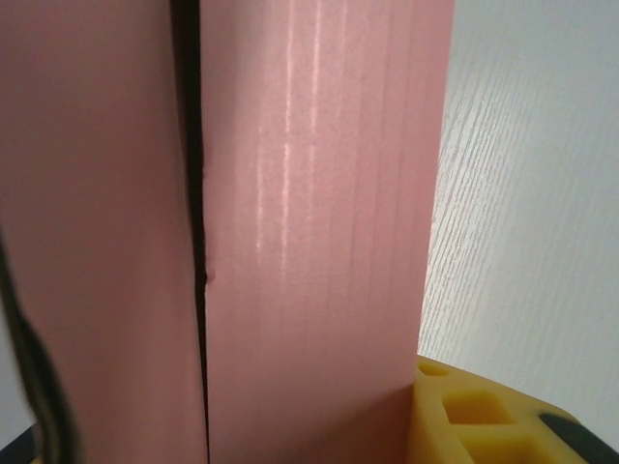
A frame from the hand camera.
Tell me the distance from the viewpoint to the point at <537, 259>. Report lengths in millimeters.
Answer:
195 millimeters.
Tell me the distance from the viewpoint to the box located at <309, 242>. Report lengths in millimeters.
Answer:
61 millimeters.
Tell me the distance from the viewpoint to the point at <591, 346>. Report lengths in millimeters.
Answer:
202 millimeters.
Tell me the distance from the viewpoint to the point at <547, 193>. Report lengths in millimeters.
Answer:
193 millimeters.
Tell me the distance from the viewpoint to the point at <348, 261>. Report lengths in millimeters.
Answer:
63 millimeters.
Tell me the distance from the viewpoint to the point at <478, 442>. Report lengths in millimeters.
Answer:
59 millimeters.
